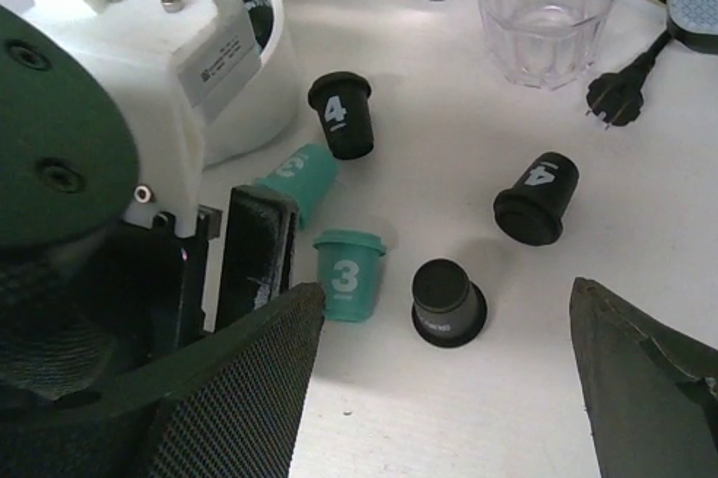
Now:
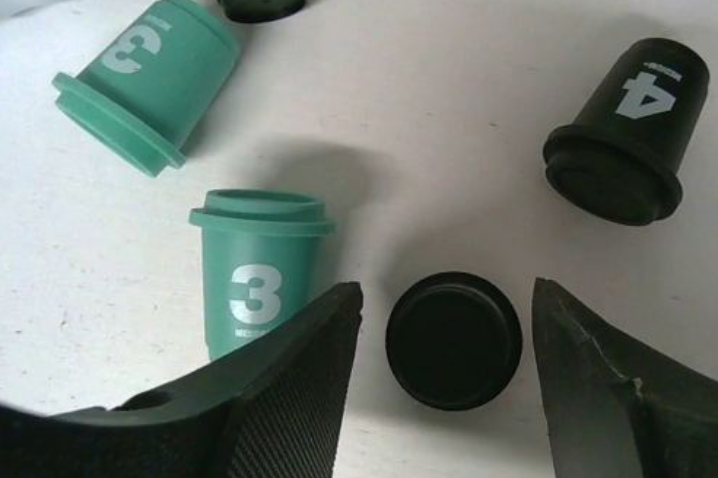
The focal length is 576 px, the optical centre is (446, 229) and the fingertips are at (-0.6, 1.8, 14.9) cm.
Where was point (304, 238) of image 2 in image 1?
[370, 250]
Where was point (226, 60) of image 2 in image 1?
[333, 174]
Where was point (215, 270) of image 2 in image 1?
[325, 264]
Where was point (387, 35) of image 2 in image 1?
[413, 163]
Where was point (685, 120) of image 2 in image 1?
[561, 187]
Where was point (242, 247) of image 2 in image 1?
[340, 252]
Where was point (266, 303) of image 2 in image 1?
[350, 281]
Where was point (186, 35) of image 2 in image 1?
[316, 160]
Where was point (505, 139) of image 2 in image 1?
[474, 210]
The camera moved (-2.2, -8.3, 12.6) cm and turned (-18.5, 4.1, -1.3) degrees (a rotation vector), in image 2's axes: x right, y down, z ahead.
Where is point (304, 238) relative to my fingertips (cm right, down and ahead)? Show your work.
Match in image 1: (370, 250)
Lens distortion: small
Without the rotation = (370, 250) rotated by (18.5, -4.1, 1.3) degrees = (325, 56)
Disparity in y = 56 - 238 = -182 px
Pixels from centre = 56 - 229 = -173 px
Depth = (focal length * move down - pixels from centre * move ahead) / disparity = (576 * (-8.3) - (-173) * 12.6) / (-182) = (-4780.8 - (-2179.8)) / (-182) = -2601 / (-182) = 14.3 cm
Right of the camera = (x - centre x) * depth / focal length = (304 - 446) * 14.3 / 576 = -3.5 cm
Down from the camera = (y - centre y) * depth / focal length = (238 - 229) * 14.3 / 576 = 0.2 cm
From the fingertips = (right, down, depth) - fingertips = (-3.5, 0.2, 14.3) - (-0.6, 1.8, 14.9) = (-2.9, -1.6, -0.6) cm
Between the fingers? maybe
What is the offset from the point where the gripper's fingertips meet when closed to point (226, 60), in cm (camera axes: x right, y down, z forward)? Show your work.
Match in image 1: (333, 174)
Lens distortion: small
Without the rotation = (333, 174) rotated by (18.5, -4.1, 1.3) degrees = (280, -33)
Disparity in y = -33 - 60 = -93 px
Pixels from centre = -33 - 229 = -262 px
Depth = (focal length * move down - pixels from centre * move ahead) / disparity = (576 * (-8.3) - (-262) * 12.6) / (-93) = (-4780.8 - (-3301.2)) / (-93) = -1479.6 / (-93) = 15.9 cm
Right of the camera = (x - centre x) * depth / focal length = (226 - 446) * 15.9 / 576 = -6.1 cm
Down from the camera = (y - centre y) * depth / focal length = (60 - 229) * 15.9 / 576 = -4.7 cm
From the fingertips = (right, down, depth) - fingertips = (-6.1, -4.7, 15.9) - (-0.6, 1.8, 14.9) = (-5.5, -6.5, 1.0) cm
Between the fingers? no
